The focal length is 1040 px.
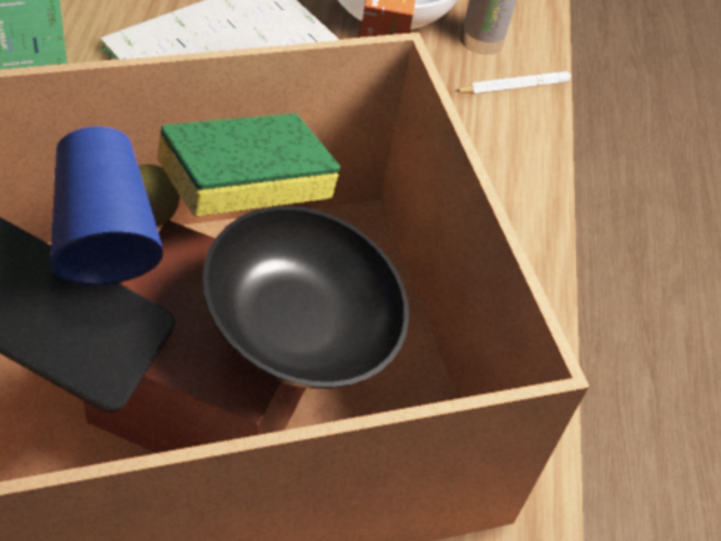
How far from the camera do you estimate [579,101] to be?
78.02 inches

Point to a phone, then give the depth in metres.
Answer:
(34,308), 0.617 metres

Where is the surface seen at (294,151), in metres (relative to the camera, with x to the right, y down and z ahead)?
(-0.044, -0.079, 0.690)

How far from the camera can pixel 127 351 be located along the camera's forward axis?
61.9 cm

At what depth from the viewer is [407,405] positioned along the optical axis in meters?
0.736

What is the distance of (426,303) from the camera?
0.782 meters

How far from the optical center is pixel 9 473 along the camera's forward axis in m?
0.666

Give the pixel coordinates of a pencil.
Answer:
(516, 83)

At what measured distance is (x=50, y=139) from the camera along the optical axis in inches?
27.86

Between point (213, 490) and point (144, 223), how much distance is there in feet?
0.530

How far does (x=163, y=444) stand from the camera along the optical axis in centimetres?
67.4

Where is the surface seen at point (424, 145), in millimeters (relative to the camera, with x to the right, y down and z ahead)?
(46, -89, 737)

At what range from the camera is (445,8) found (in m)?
0.965
